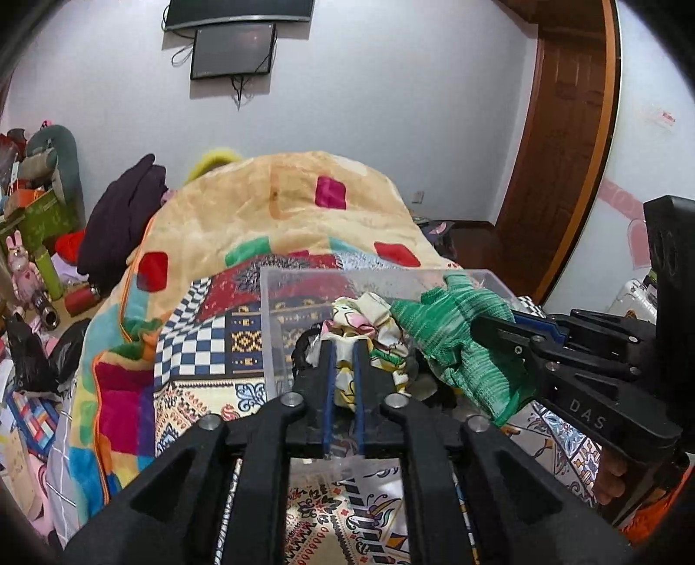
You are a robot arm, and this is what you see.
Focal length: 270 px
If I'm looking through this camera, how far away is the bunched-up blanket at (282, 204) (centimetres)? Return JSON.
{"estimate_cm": 60.1}
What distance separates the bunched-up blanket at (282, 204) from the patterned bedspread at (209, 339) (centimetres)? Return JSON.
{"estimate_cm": 44.0}
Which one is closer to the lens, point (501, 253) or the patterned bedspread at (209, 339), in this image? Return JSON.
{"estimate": "patterned bedspread at (209, 339)"}
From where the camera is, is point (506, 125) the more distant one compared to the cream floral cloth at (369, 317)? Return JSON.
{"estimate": true}
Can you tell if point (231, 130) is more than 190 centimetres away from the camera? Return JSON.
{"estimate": false}
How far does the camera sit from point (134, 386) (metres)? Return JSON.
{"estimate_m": 0.286}
